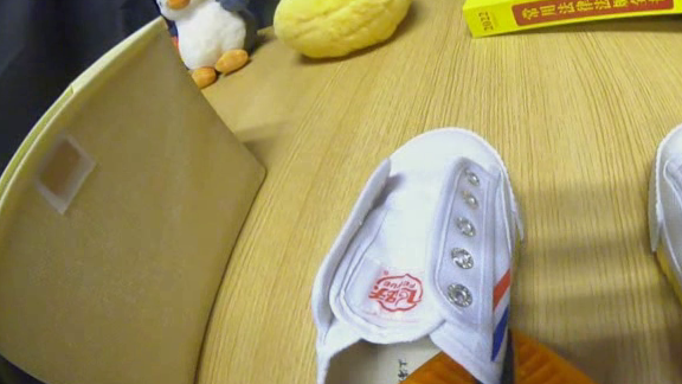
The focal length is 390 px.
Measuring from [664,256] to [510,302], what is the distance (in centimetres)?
8.2

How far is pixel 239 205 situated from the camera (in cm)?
31.1

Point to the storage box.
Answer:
[114, 258]

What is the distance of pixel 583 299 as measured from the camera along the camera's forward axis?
15.5cm

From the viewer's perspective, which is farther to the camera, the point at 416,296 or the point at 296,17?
the point at 296,17

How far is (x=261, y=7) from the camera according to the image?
810 mm

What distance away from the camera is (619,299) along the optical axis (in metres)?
0.144

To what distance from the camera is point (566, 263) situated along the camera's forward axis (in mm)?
173

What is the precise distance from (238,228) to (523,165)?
224 millimetres

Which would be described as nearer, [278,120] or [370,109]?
[370,109]

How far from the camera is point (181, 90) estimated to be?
0.257 meters

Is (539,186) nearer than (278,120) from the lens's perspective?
Yes

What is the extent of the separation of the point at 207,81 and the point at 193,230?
1.343 ft

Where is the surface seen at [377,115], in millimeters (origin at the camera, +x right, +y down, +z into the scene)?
(30, -78, 344)

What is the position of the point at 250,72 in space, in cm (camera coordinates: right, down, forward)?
(-14.9, -19.5, 55.5)

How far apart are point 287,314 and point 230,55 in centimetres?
48.7

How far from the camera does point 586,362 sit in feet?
0.434

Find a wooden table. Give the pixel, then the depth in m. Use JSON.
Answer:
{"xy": [576, 91], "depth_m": 0.262}

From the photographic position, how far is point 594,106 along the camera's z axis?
9.55 inches
